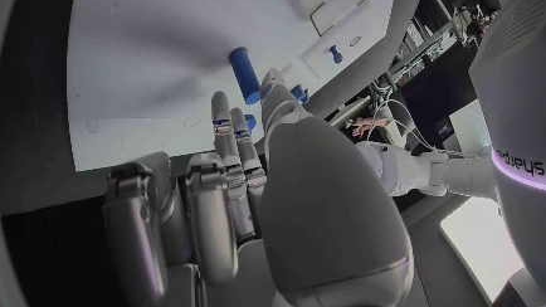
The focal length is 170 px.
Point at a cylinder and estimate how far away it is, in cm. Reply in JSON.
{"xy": [244, 73], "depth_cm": 12.7}
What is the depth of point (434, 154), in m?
0.393
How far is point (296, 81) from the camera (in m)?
0.263
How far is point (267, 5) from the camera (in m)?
0.122
